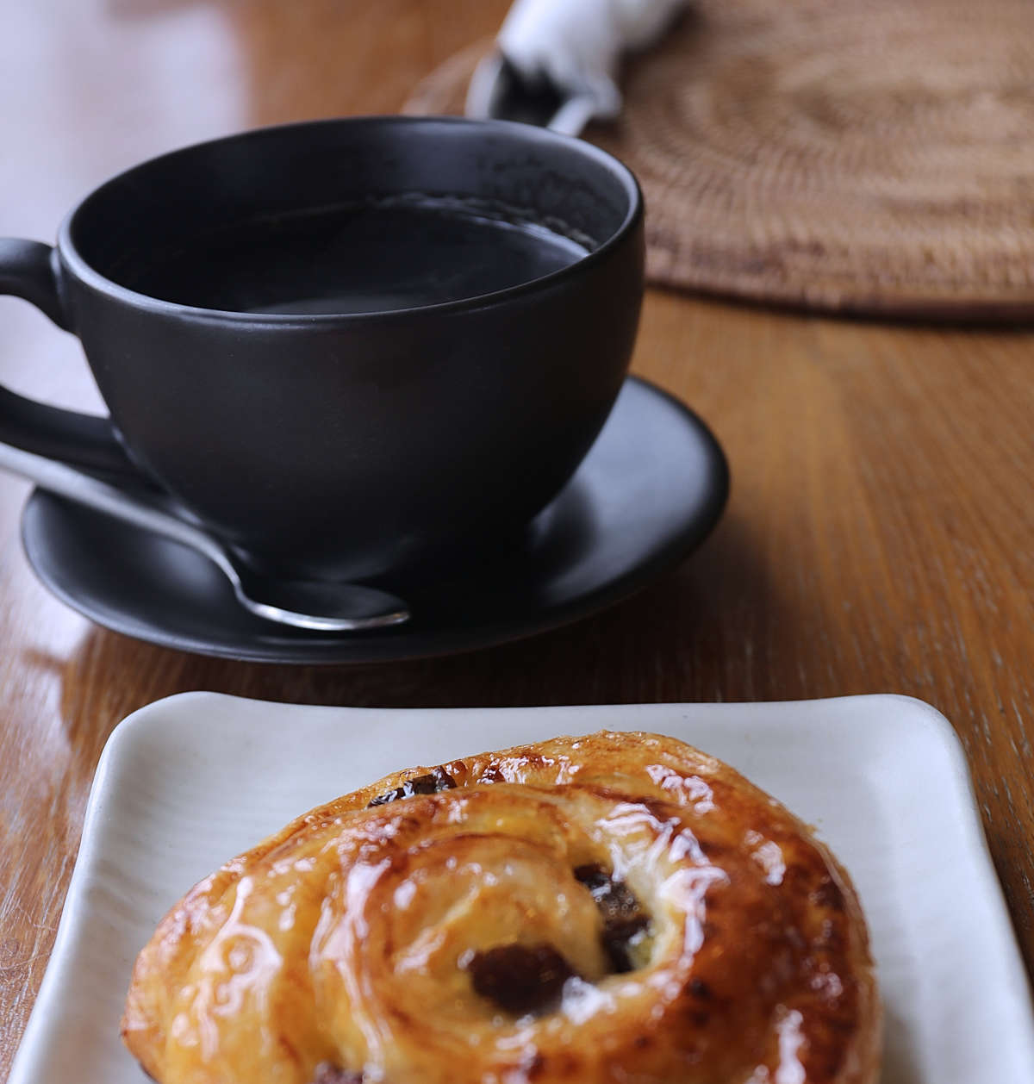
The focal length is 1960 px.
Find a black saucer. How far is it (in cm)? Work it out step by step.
Location: (466, 612)
Edge pixels: (65, 601), (721, 508)
Span in the image = √((721 − 65)² + (601 − 508)²) = 663 px
Actual span ≈ 13.2 cm
Depth = focal length × actual span ÷ span in the image = 1960 × 13.2 ÷ 663 = 39.0 cm
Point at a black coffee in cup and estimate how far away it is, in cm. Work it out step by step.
Location: (358, 257)
Edge pixels: (117, 277), (588, 240)
Span in the image = √((588 − 117)² + (277 − 240)²) = 472 px
Actual span ≈ 9.9 cm
Depth = focal length × actual span ÷ span in the image = 1960 × 9.9 ÷ 472 = 41.1 cm
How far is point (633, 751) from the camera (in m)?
0.317
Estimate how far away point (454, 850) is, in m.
0.296
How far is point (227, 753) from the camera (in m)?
0.344
